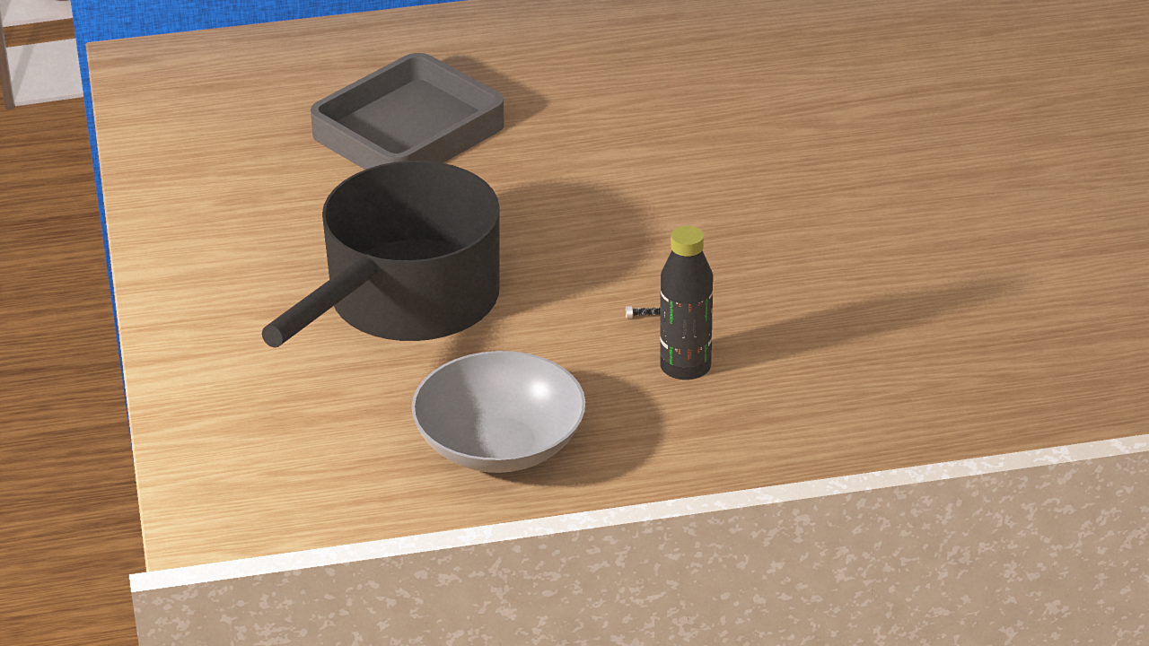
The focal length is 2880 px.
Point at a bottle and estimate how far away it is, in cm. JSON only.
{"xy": [686, 307], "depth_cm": 264.7}
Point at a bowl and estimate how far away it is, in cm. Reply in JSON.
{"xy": [498, 410], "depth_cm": 265.8}
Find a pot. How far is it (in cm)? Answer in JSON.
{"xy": [405, 229], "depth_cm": 286.9}
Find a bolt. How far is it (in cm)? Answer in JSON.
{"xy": [641, 311], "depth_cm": 277.1}
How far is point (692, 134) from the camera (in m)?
3.03
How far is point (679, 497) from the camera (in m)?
2.56
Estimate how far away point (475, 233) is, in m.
2.84
